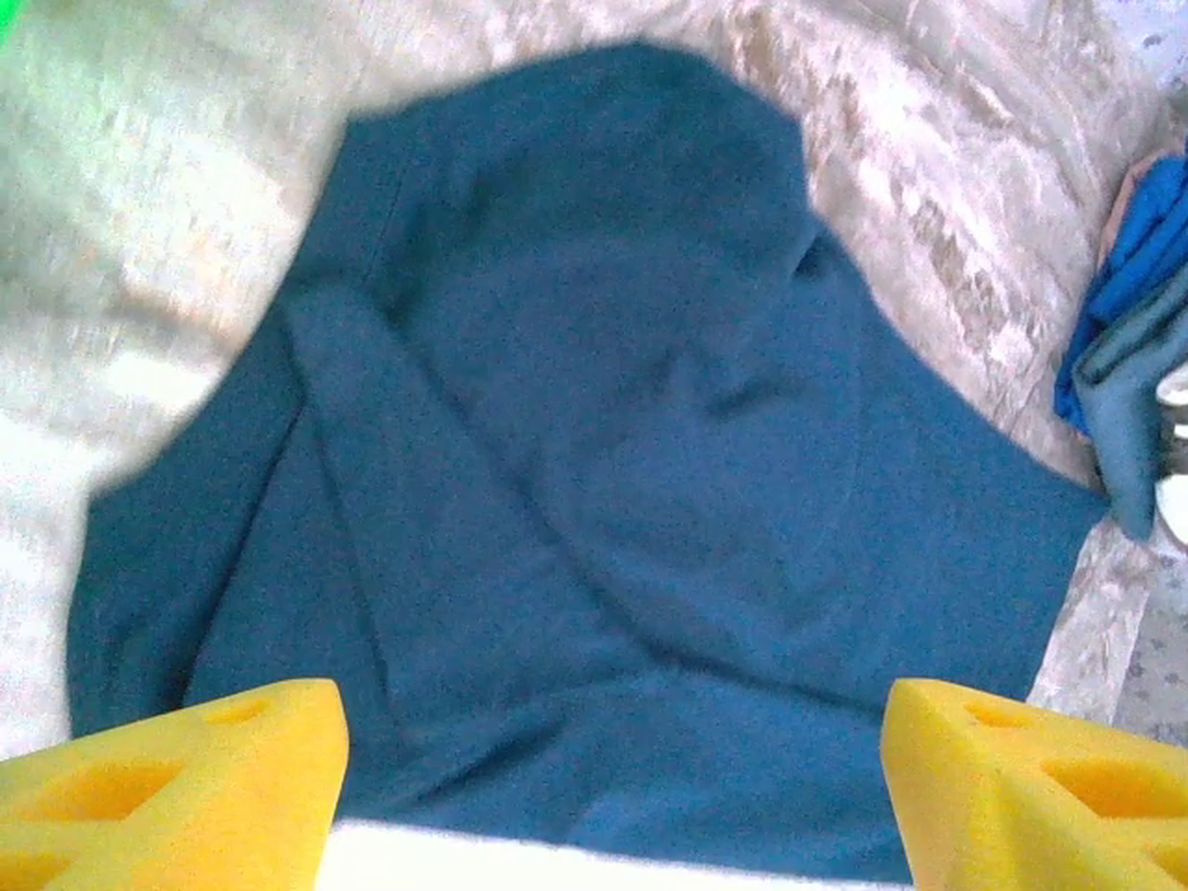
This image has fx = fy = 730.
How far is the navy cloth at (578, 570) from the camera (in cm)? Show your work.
True size ≈ 32.4 cm
Opposite edges: (496, 835), (730, 81)
Size in pixels = sqrt((730 - 496)^2 + (835 - 81)^2) = 789 px
Distance from the camera = focal length * true size / size in pixels = 730 * 32.4 / 789 = 30.0 cm
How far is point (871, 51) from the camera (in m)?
0.37
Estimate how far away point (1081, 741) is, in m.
0.07
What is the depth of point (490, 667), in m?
0.28
